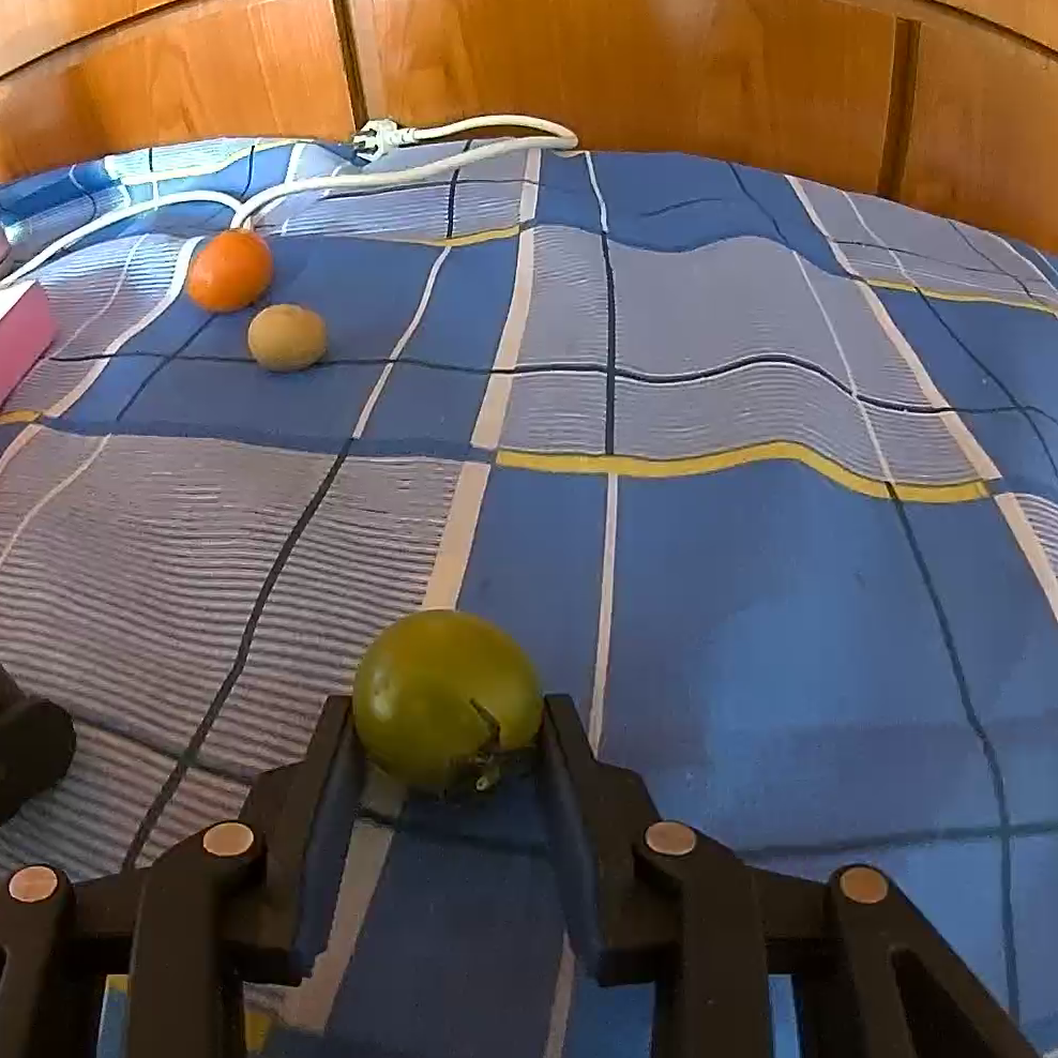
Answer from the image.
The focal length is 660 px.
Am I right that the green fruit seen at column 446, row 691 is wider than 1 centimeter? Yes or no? yes
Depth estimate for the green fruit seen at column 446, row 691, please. 10.4 centimeters
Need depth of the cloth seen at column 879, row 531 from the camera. 15.4 centimeters
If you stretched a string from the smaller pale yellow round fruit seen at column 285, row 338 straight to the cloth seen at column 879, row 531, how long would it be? 20.3 centimeters
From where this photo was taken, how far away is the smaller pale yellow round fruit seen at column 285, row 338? 22.4 centimeters
